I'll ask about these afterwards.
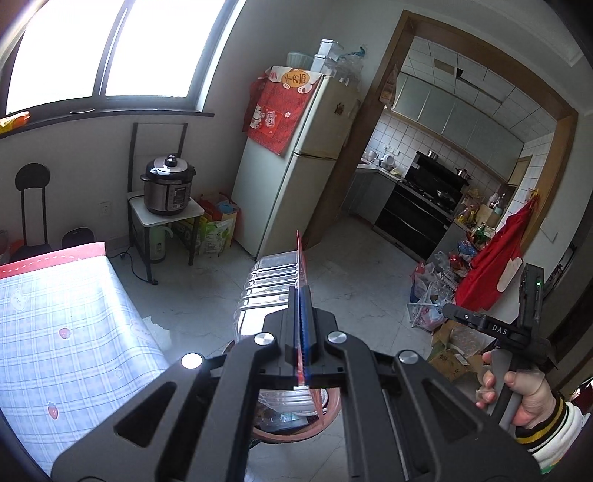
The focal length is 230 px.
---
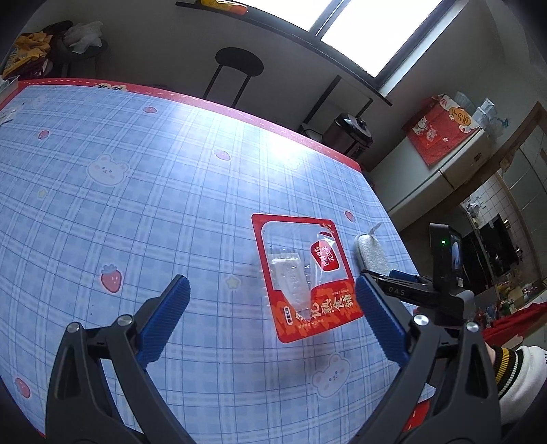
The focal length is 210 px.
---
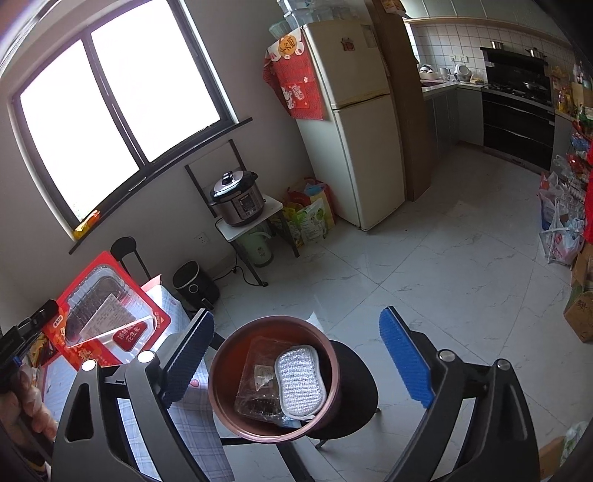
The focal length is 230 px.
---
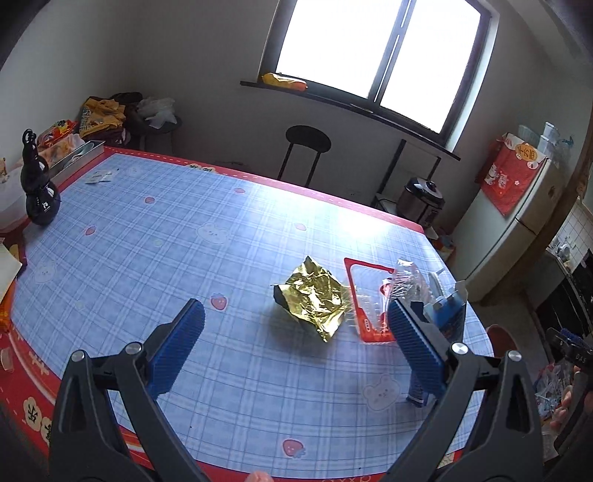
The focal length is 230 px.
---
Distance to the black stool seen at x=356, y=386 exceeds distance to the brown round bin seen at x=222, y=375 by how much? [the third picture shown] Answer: About 0.107 m.
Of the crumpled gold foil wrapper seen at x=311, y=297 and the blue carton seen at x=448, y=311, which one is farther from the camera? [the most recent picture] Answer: The crumpled gold foil wrapper.
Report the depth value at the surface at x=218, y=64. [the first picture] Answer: About 1.060 m.
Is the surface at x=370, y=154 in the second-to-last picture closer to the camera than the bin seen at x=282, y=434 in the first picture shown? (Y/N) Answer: N.
